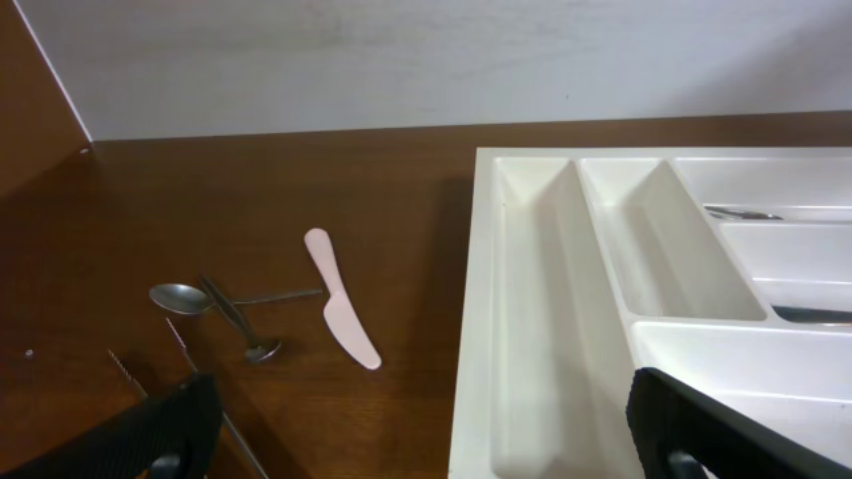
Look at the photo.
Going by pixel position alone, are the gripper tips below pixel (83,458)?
no
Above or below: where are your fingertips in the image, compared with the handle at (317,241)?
below
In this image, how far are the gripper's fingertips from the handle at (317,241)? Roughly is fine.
325 millimetres
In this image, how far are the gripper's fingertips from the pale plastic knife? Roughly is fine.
237 millimetres
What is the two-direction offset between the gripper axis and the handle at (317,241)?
left: 103 millimetres, down: 105 millimetres
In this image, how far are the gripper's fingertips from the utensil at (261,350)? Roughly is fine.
241 millimetres
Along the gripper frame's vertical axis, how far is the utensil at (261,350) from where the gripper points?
down: 130 millimetres
